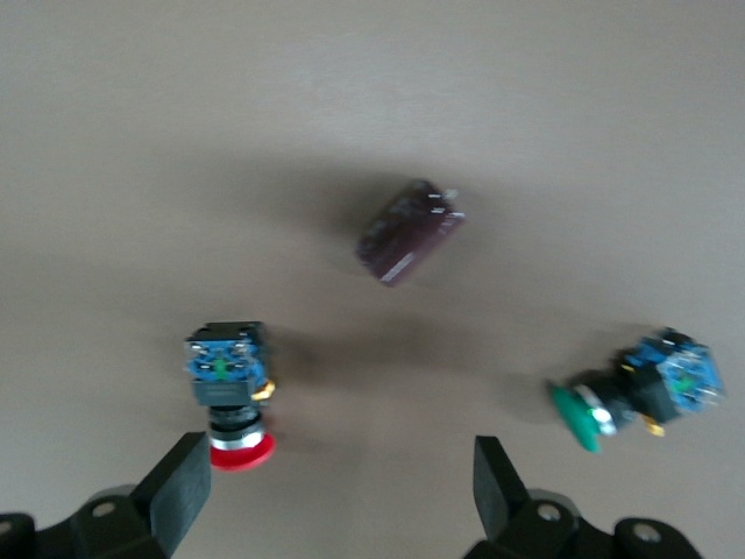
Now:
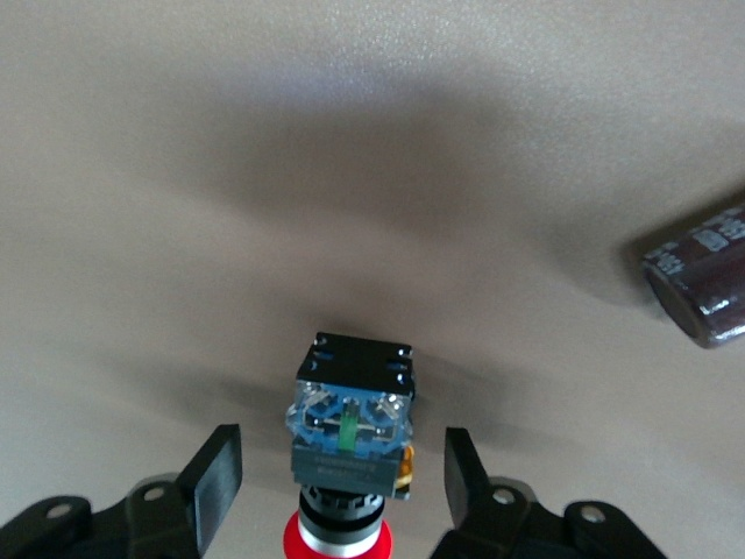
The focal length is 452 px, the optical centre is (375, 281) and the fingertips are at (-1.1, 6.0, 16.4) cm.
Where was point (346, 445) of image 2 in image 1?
[220, 376]
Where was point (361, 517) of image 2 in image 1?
[242, 421]
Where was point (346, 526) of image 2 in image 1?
[234, 429]
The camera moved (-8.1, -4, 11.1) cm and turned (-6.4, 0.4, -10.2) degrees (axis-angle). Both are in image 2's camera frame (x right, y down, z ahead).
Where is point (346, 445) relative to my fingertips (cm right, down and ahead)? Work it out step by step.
In image 1: (220, 376)
Lens distortion: small
Corrected for the turn = (220, 376) rotated by (6.4, -0.4, 10.2) degrees = (209, 296)
Shift in y = 296 - 445 = -149 px
Pixels from centre = 296 - 281 = 15 px
Depth = (focal length * move down - pixels from centre * move ahead) / shift = (452 * (-4) - 15 * 11.1) / (-149) = (-1808 - 166.5) / (-149) = -1974.5 / (-149) = 13.3 cm
Right of the camera = (x - centre x) * depth / focal length = (346 - 375) * 13.3 / 452 = -0.9 cm
Down from the camera = (y - centre y) * depth / focal length = (445 - 281) * 13.3 / 452 = 4.8 cm
Offset = (right, down, depth) - fingertips = (-0.9, 4.8, 13.3) - (-1.1, 6.0, 16.4) = (0.2, -1.2, -3.1) cm
Between the fingers? maybe
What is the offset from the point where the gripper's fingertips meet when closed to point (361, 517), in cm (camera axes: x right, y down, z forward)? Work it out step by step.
In image 1: (242, 421)
Lens distortion: small
Corrected for the turn = (242, 421) rotated by (6.4, -0.4, 10.2) degrees = (224, 343)
Shift in y = 343 - 517 = -174 px
Pixels from centre = 343 - 281 = 62 px
Depth = (focal length * move down - pixels from centre * move ahead) / shift = (452 * (-4) - 62 * 11.1) / (-174) = (-1808 - 688.2) / (-174) = -2496.2 / (-174) = 14.3 cm
Right of the camera = (x - centre x) * depth / focal length = (361 - 375) * 14.3 / 452 = -0.4 cm
Down from the camera = (y - centre y) * depth / focal length = (517 - 281) * 14.3 / 452 = 7.5 cm
Offset = (right, down, depth) - fingertips = (-0.4, 7.5, 14.3) - (-1.1, 6.0, 16.4) = (0.7, 1.5, -2.1) cm
Between the fingers? maybe
